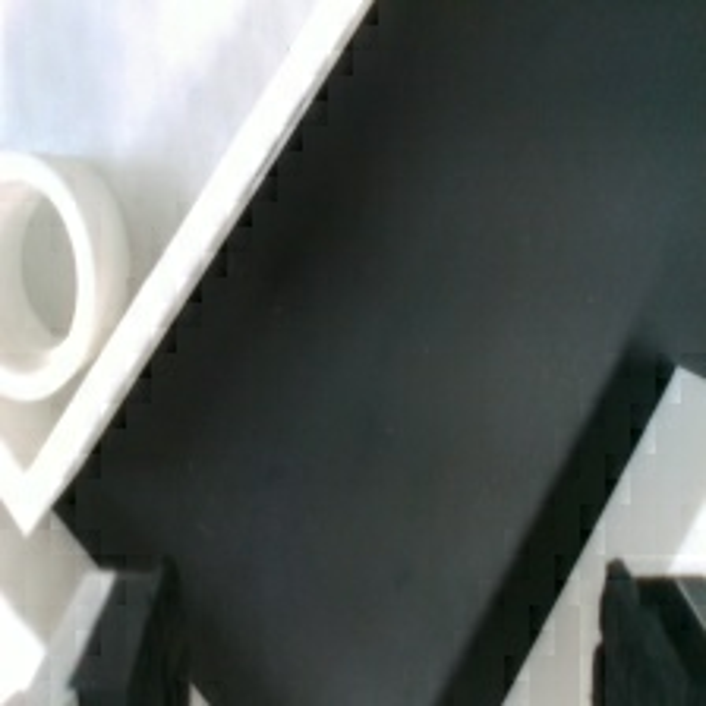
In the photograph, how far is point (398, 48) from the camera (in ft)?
0.48

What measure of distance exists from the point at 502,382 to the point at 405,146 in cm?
5.3

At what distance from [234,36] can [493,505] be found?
0.374 feet

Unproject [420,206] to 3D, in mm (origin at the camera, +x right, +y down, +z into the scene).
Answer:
(19, -24, 151)

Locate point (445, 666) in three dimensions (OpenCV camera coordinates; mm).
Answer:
(29, 60, 167)

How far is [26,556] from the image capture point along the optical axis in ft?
0.43

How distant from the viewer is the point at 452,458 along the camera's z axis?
6.32 inches

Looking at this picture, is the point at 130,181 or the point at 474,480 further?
the point at 474,480

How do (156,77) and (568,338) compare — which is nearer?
(156,77)

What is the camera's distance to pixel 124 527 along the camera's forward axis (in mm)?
148

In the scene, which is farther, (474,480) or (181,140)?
(474,480)

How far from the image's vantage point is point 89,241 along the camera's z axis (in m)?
0.12

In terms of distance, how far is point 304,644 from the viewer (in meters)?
0.16

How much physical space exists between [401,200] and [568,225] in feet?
0.18

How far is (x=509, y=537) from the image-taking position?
0.17 m

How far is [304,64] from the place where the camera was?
0.11 metres

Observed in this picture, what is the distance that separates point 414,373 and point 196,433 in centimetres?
6.7

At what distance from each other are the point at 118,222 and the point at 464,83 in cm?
10.1

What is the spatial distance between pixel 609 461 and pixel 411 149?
0.294 feet

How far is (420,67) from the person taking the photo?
14.7 centimetres

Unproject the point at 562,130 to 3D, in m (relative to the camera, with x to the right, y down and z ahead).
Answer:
(0.063, -0.038, 0.155)
